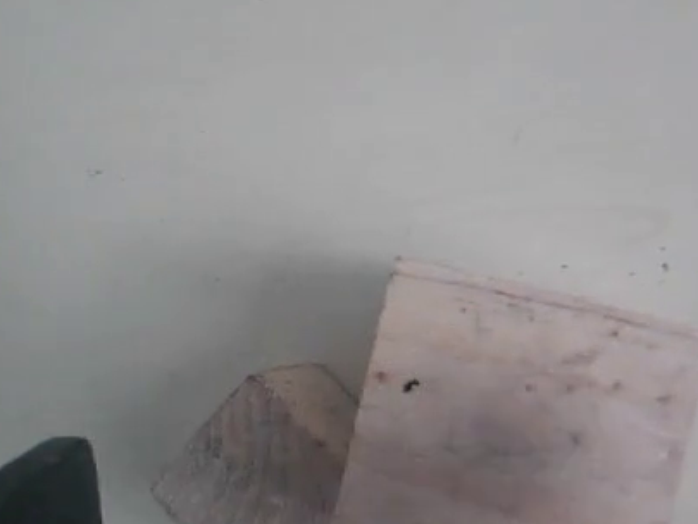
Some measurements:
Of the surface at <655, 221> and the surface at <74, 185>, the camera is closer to the surface at <655, 221>.
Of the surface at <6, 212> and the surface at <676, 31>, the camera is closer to the surface at <676, 31>.
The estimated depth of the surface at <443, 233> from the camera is 227 mm.
